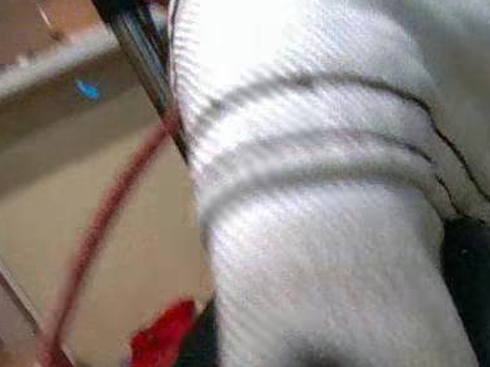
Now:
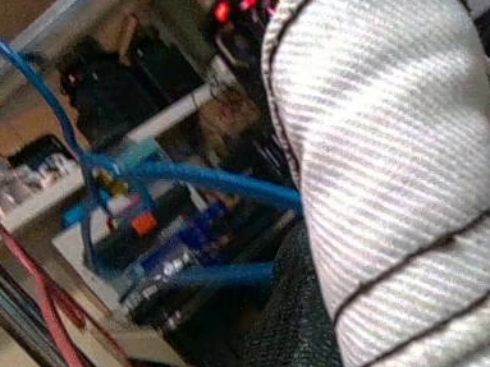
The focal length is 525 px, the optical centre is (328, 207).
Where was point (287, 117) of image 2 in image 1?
moved
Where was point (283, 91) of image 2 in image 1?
moved
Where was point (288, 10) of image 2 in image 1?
moved
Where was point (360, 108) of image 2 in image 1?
moved
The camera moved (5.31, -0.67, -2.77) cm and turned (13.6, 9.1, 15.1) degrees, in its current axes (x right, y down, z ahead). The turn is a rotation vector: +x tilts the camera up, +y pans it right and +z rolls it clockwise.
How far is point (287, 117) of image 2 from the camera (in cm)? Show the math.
In image 1: it moved, so can't triangulate
Depth by eye ≈ 6.3 cm
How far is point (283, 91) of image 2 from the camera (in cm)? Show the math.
In image 1: it moved, so can't triangulate
Depth by eye ≈ 6.3 cm
